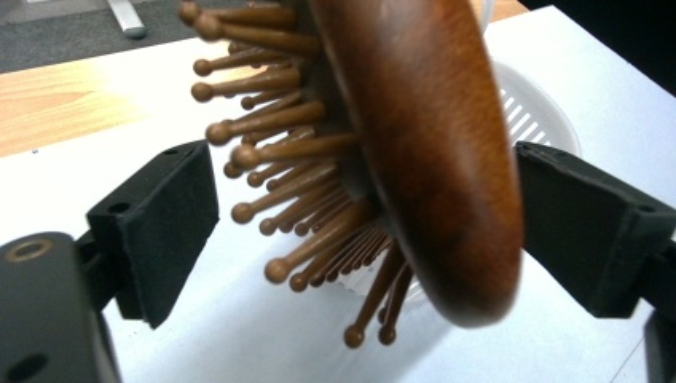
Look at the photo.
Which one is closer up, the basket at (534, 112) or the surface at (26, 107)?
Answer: basket at (534, 112)
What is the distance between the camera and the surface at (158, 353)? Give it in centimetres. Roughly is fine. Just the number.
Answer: 17
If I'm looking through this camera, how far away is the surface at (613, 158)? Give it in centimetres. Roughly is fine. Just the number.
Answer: 32
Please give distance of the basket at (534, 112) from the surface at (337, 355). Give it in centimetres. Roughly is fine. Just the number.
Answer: 17
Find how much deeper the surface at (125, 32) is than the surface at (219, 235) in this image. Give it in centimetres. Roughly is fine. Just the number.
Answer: 91
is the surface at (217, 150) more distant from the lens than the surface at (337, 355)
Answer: Yep
